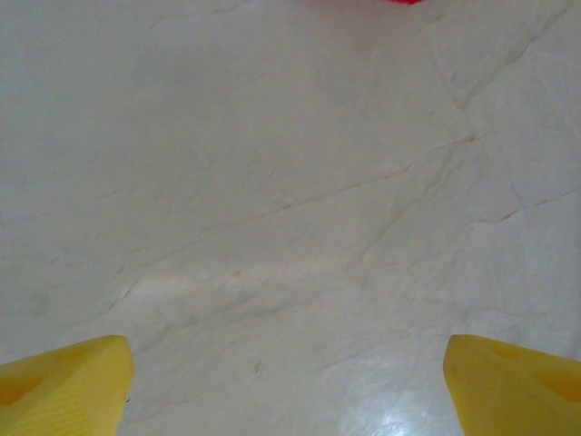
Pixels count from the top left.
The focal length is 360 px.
- front-most of the surface at 56,59, the surface at 428,142: surface at 56,59
- the surface at 264,208 depth (from camera) (mm): 157
- depth of the surface at 532,408 (mm): 62
- the surface at 148,373 depth (mm): 172
- the surface at 475,272 to the surface at 532,408 straight line (mm): 156
- distant one of the surface at 475,272, the surface at 262,292: surface at 475,272
